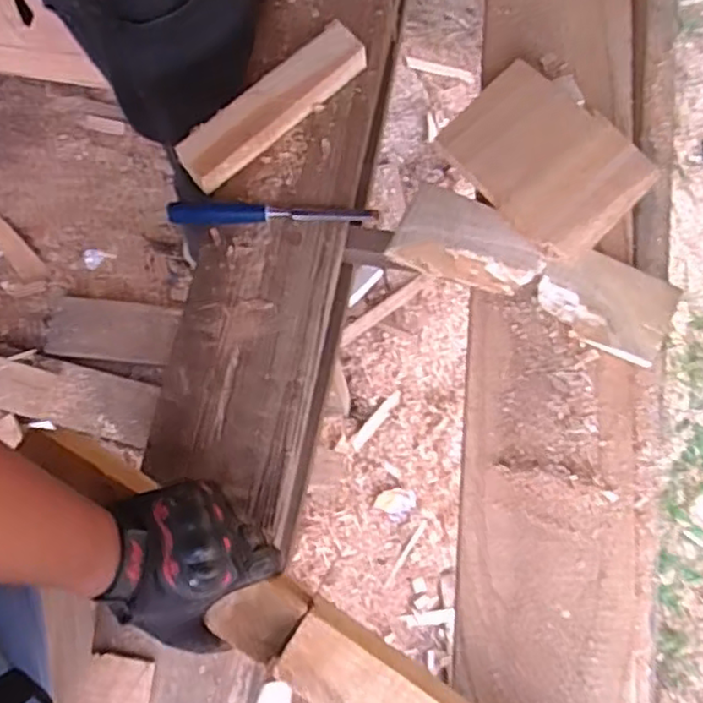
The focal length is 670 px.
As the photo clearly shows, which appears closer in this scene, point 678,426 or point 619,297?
point 619,297

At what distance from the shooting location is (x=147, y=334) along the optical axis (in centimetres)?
130.4

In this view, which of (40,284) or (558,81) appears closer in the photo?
(558,81)

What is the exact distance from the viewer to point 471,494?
670 mm

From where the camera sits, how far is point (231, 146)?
71.6cm

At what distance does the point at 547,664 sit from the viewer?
632 millimetres

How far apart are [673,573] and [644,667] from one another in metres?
1.332

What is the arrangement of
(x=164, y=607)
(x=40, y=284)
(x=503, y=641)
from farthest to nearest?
1. (x=40, y=284)
2. (x=503, y=641)
3. (x=164, y=607)

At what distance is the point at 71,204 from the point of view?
4.711ft

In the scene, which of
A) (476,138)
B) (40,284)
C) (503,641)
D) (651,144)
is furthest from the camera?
(40,284)

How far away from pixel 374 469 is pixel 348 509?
9.6 centimetres

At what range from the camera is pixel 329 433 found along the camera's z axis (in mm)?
1342

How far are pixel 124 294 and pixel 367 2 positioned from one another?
835 mm

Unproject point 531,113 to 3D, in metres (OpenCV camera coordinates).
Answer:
(0.190, -0.251, 0.704)

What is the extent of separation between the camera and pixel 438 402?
142.1cm

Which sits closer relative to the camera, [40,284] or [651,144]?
[651,144]

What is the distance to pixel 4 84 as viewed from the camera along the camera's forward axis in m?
1.462

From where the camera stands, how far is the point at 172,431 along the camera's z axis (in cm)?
68.7

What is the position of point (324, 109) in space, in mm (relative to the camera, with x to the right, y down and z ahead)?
(-31, -276, 761)

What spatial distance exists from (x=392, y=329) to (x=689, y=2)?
4.590ft

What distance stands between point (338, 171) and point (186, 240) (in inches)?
29.82

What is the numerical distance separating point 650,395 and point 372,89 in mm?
463

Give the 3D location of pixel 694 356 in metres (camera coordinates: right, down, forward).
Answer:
(0.974, 0.013, 1.895)
